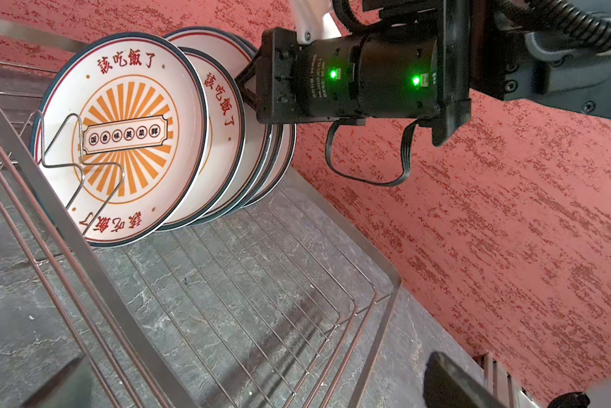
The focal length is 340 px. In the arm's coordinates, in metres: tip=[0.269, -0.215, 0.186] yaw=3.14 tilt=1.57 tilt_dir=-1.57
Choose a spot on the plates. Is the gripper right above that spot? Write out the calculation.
Plates: at (126, 138)
Going straight down, the gripper lands: below the picture
Gap right in the picture ≈ -0.090 m
Gap up in the picture ≈ 0.226 m
Picture right, in the arm's axes = (cos(yaw), sin(yaw)) = (cos(3.14), sin(3.14)) = (-1.000, 0.002)
Picture up, in the arm's axes = (-sin(yaw), cos(yaw)) = (-0.002, -1.000)
Move = gap right · picture right + gap up · picture up = -0.090 · (-1.000, 0.002) + 0.226 · (-0.002, -1.000) = (0.090, -0.226) m
Target = tip + move = (0.269, -0.215) + (0.090, -0.226) = (0.359, -0.441) m
Distance to move = √(0.090² + (-0.226)²) = 0.243 m
Lined up (within 0.02 m)? 0.243 ≥ 0.02, so no
